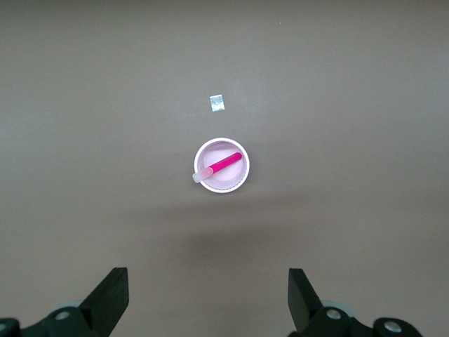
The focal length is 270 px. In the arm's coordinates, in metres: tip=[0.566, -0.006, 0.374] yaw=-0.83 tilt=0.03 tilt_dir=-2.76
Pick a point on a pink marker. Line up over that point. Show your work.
Pink marker: at (205, 173)
Going straight down, the gripper lands at: (223, 185)
Gap right in the image ≈ -0.029 m
Gap up in the image ≈ 0.023 m
Image right, in the arm's axes = (cos(yaw), sin(yaw)) = (cos(-0.83), sin(-0.83)) = (0.675, -0.738)
Image up, in the arm's axes = (-sin(yaw), cos(yaw)) = (0.738, 0.675)
Move = gap right × image right + gap up × image up = -0.029 × (0.675, -0.738) + 0.023 × (0.738, 0.675) = (-0.003, 0.037) m
Target = tip + move = (0.566, -0.006) + (-0.003, 0.037) = (0.563, 0.031) m
Distance to move = √((-0.003)² + 0.037²) = 0.037 m
Lined up before moving (within 0.02 m)? 0.037 ≥ 0.02, so no
